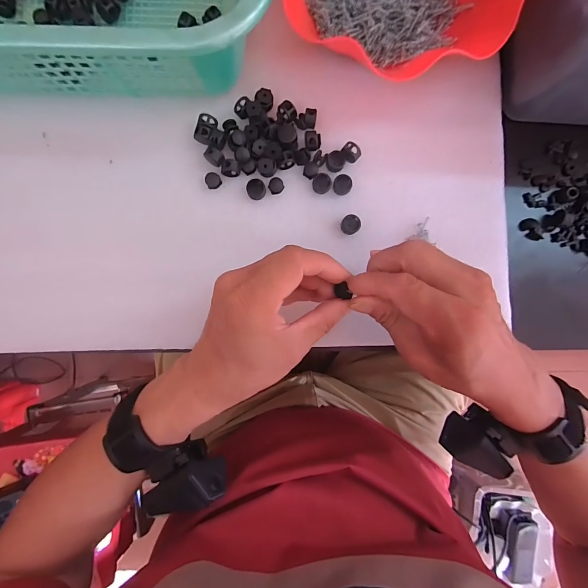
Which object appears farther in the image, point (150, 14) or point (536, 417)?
point (150, 14)

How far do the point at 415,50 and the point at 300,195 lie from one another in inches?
6.25

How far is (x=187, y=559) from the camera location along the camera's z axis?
9.85 inches

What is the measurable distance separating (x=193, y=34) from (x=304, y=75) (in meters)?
0.14

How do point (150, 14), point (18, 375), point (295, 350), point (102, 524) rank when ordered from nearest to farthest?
point (295, 350) < point (102, 524) < point (150, 14) < point (18, 375)

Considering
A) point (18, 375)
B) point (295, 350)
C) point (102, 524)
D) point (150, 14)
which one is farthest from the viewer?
point (18, 375)

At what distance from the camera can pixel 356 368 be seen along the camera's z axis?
0.49 metres

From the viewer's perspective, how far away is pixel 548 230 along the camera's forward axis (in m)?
0.33

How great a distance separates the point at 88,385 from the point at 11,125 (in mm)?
924

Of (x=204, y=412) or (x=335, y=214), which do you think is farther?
(x=335, y=214)

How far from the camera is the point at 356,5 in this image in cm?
29.2

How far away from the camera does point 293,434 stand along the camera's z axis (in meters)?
0.36

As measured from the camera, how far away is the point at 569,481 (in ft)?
0.89

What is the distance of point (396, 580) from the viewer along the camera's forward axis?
8.78 inches

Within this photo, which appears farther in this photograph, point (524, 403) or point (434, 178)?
point (434, 178)

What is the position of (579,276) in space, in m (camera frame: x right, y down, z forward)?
(0.283, -0.017, 0.328)

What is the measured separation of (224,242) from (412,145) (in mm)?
199

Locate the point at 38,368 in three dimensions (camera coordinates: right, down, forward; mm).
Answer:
(-729, 211, 944)

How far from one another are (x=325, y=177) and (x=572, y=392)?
0.851 ft

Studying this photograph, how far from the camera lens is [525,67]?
0.971ft

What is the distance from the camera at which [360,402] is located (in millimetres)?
450

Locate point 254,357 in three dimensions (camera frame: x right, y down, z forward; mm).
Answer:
(-25, 40, 211)

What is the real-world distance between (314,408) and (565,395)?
0.825ft
